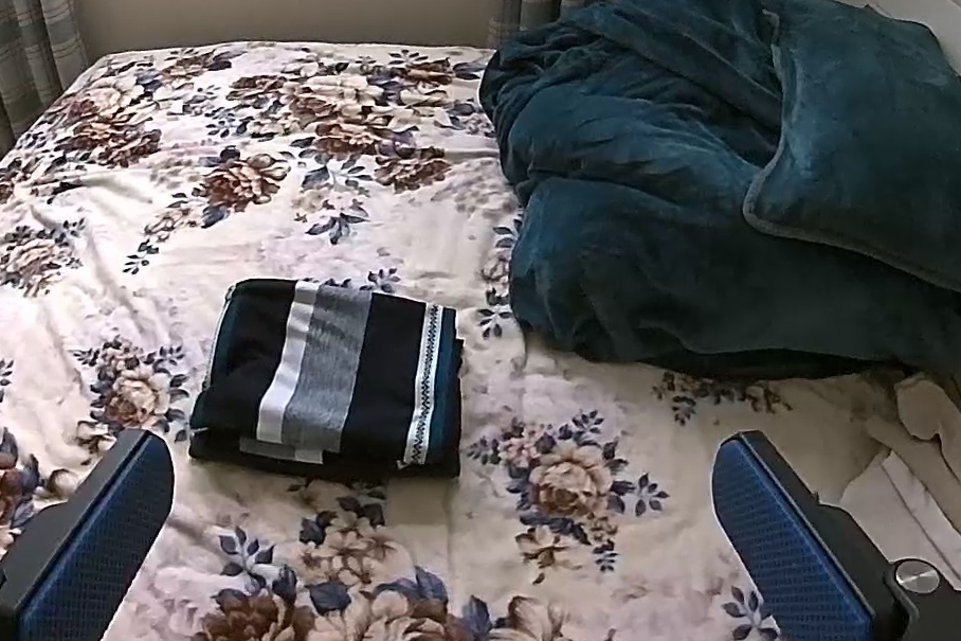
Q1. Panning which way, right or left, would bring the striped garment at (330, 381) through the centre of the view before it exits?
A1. Left

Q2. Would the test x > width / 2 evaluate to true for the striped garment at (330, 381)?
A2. No

